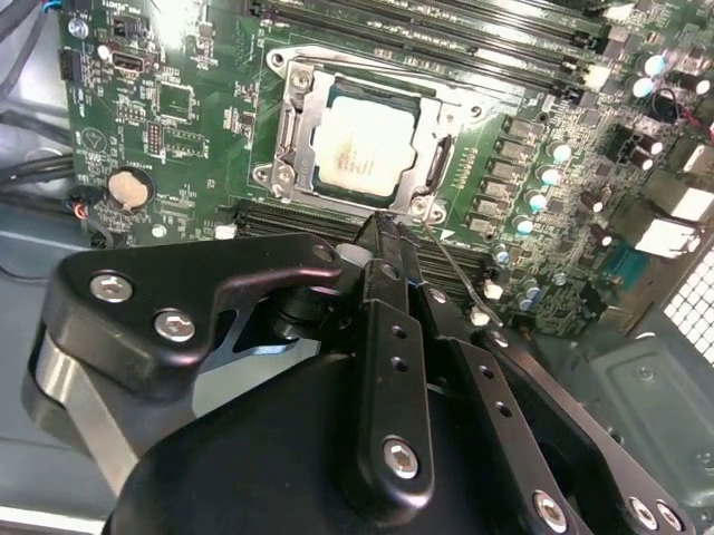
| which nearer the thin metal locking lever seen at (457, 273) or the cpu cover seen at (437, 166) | the cpu cover |
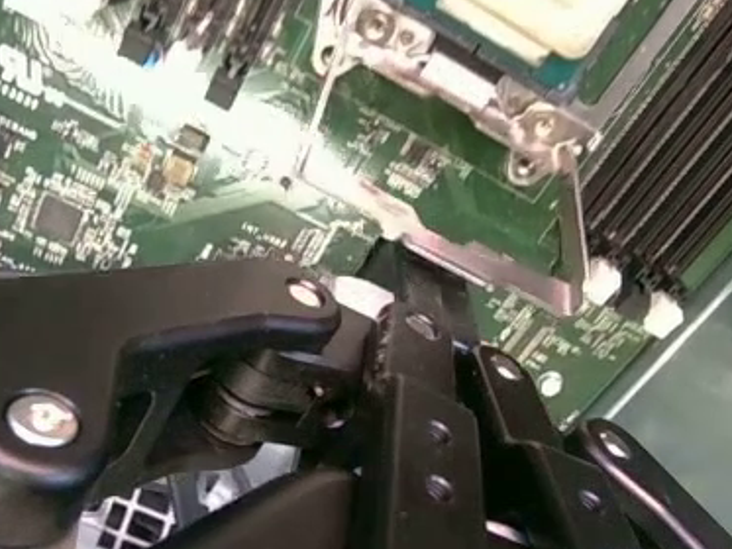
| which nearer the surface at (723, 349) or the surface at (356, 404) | the surface at (356, 404) |
